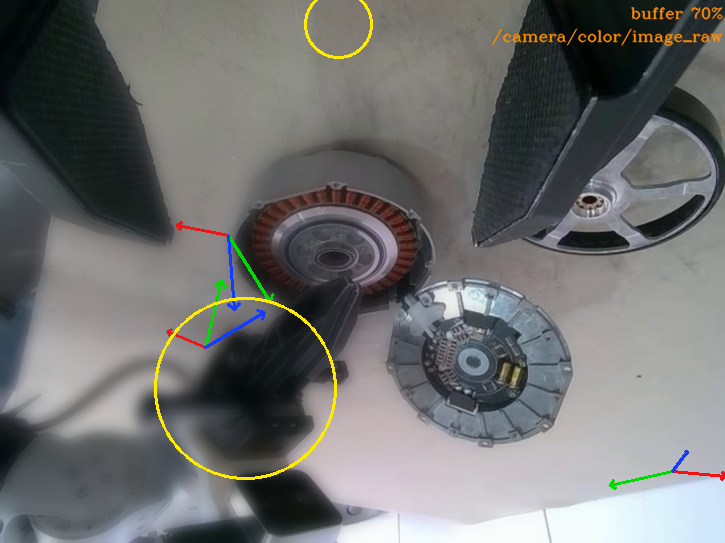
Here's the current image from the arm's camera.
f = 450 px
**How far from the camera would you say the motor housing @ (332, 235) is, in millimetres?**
around 195 mm

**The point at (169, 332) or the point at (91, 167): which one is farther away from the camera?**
the point at (169, 332)

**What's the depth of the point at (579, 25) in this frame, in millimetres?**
around 61 mm

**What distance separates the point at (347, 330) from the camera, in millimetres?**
around 200 mm

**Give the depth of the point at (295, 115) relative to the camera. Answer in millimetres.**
around 177 mm

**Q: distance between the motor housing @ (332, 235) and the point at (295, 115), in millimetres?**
around 52 mm

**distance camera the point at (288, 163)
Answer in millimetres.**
around 185 mm

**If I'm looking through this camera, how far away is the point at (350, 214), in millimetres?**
around 185 mm

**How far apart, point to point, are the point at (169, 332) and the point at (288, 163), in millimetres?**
around 187 mm

